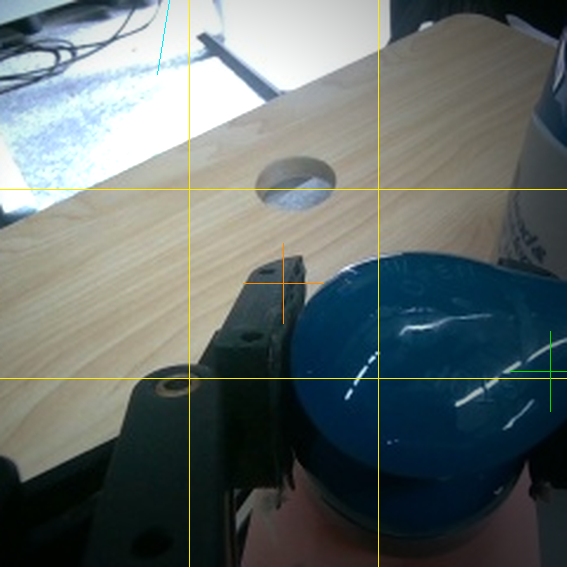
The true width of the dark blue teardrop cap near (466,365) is 1.8 in.
